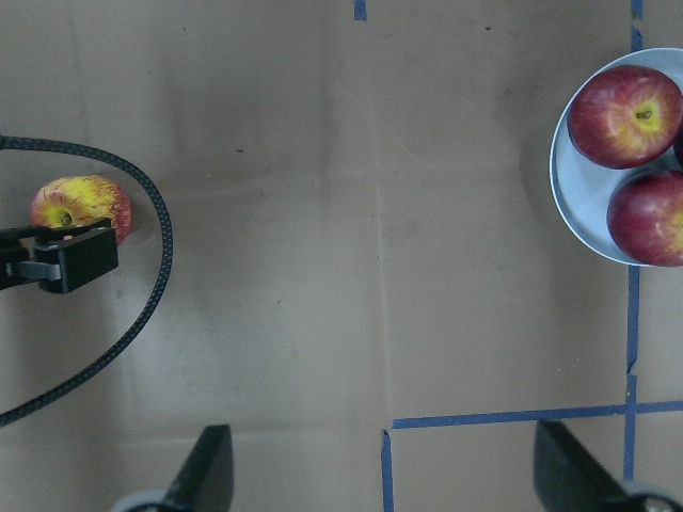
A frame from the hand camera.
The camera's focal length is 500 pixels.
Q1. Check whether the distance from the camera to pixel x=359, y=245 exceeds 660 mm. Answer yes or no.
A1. no

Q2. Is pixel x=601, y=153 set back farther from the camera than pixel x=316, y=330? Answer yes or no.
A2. no

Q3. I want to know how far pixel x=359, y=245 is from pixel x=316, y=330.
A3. approx. 90 mm

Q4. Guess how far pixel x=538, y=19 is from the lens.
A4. approx. 422 mm

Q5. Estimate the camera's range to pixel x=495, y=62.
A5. approx. 428 mm

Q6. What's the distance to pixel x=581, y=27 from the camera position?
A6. approx. 423 mm

